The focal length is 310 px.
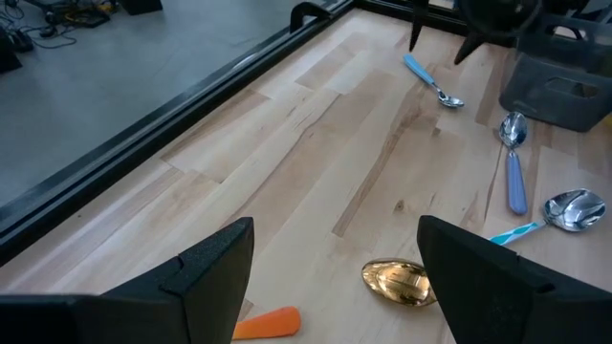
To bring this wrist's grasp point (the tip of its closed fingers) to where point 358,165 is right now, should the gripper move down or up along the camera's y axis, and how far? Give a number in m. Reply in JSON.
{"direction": "up", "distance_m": 0.031}

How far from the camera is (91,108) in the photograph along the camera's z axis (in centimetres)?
191.1

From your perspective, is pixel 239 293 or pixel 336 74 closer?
pixel 239 293

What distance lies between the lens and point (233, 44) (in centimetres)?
249.3

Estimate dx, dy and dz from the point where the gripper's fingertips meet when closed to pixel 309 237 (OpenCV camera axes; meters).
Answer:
(-0.010, 0.042, 0.195)

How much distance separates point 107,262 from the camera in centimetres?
28.0

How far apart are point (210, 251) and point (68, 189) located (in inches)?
12.98

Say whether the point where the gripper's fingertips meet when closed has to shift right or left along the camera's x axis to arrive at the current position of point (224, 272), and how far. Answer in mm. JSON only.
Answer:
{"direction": "left", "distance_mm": 32}

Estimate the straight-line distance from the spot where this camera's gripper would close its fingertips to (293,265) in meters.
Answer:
0.188

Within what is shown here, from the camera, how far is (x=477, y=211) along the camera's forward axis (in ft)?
1.092

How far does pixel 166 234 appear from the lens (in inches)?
11.85

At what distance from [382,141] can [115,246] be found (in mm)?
319

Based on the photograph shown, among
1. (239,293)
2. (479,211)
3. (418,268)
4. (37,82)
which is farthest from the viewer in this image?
(37,82)

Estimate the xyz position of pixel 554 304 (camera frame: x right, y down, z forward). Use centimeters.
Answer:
(4.4, 2.3, 5.5)

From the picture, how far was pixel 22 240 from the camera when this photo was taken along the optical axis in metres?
0.284

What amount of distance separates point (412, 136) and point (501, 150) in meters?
0.115

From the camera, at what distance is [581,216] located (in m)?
0.313

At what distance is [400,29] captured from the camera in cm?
63.0

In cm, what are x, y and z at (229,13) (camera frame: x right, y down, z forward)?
(-73.5, -150.9, 287.3)

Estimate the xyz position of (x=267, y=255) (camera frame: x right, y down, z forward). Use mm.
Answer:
(-39, 75, 290)

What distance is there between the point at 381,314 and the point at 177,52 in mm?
2617

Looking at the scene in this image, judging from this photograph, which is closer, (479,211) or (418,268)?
(418,268)

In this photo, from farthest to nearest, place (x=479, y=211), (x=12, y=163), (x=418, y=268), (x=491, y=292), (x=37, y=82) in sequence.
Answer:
(x=37, y=82) > (x=12, y=163) > (x=479, y=211) > (x=418, y=268) > (x=491, y=292)

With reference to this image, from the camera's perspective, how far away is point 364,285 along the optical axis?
0.274 m

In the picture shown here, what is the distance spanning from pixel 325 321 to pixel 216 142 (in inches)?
9.71

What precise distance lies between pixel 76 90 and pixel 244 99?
2191 mm

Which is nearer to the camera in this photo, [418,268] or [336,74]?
[418,268]
